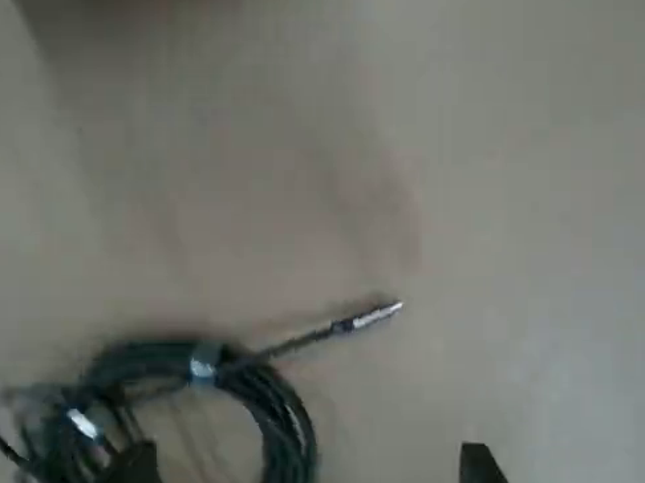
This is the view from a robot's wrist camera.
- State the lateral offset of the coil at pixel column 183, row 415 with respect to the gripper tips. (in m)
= 0.077 to the left
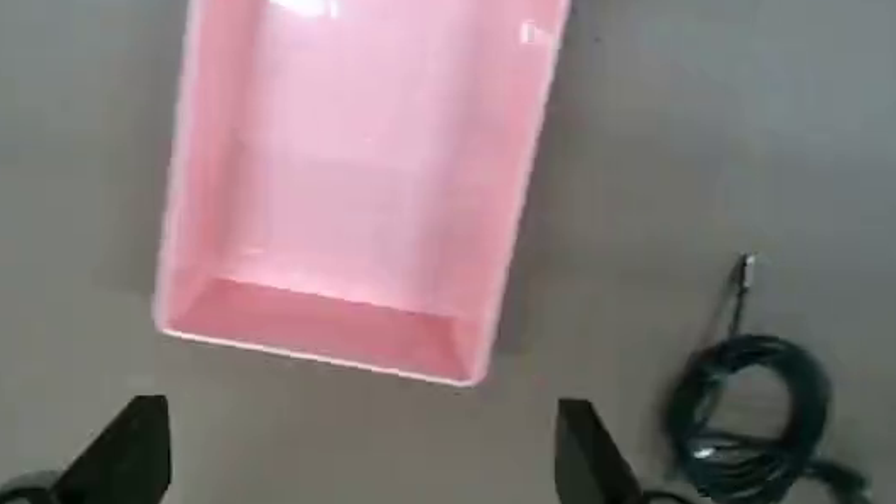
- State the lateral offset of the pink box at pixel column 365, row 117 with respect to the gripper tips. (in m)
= 0.027 to the left
